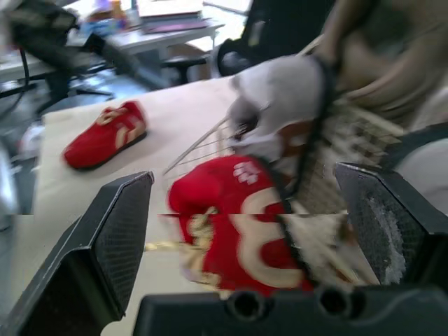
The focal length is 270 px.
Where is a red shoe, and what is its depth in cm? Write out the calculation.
Pixel: (119, 129)
Edge pixels: (65, 161), (142, 112)
Apparent size = sqrt((142 - 65)**2 + (161 - 112)**2) = 91 px
Real size ~ 16.2 cm
Distance = focal length * real size / apparent size = 270 * 16.2 / 91 = 48.1 cm
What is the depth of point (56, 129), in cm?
56.4
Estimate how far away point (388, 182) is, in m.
0.073
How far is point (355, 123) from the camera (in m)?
0.199
